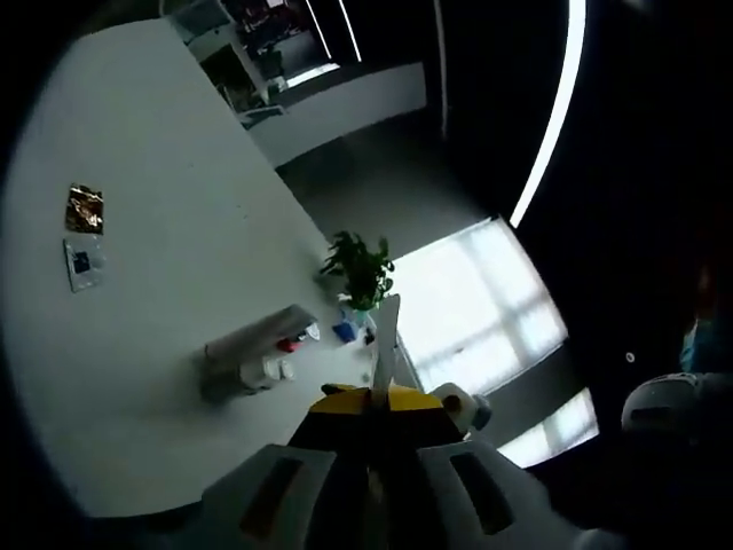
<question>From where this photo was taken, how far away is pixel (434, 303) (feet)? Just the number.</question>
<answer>8.4</answer>
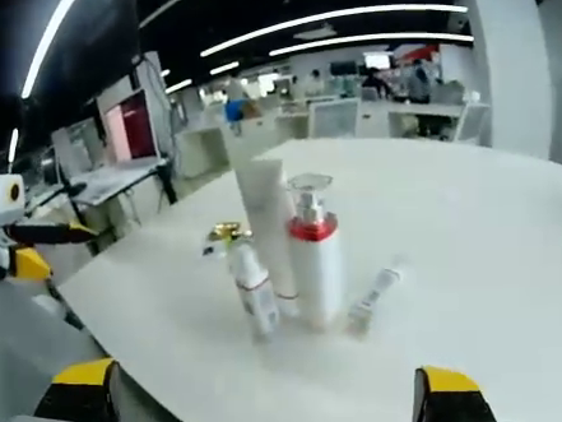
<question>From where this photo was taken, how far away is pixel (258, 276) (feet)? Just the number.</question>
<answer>0.8</answer>
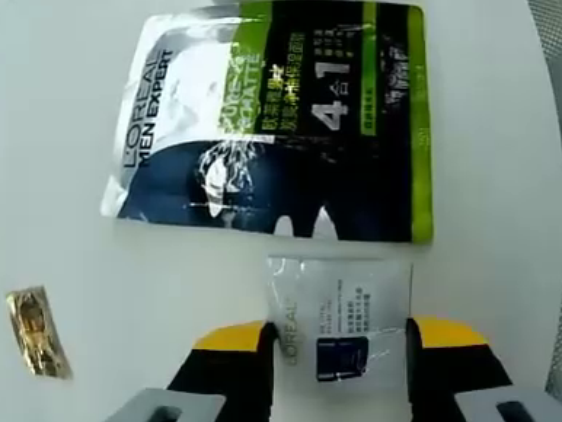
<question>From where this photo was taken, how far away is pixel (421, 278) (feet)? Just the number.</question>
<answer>0.4</answer>
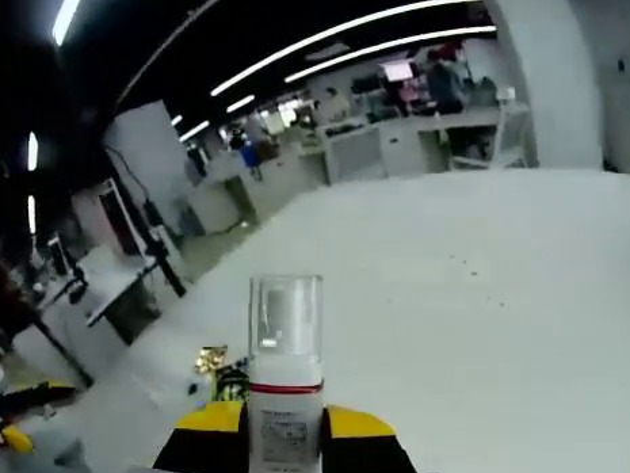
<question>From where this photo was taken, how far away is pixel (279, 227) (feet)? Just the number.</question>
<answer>3.1</answer>
